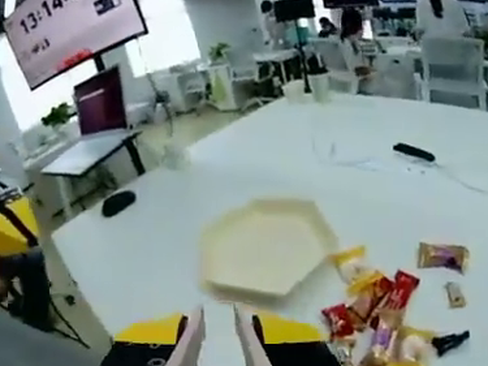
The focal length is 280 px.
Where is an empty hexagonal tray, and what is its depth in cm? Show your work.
Position in the image: (264, 246)
Edge pixels: (201, 288), (322, 213)
Size in the image = √((322 - 201)² + (288 - 213)²) = 142 px
Actual size ≈ 22.3 cm
Distance from the camera = focal length × actual size / size in the image = 280 × 22.3 / 142 = 44.0 cm
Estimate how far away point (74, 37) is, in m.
0.712
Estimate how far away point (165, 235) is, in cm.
53.0
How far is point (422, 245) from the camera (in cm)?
31.4
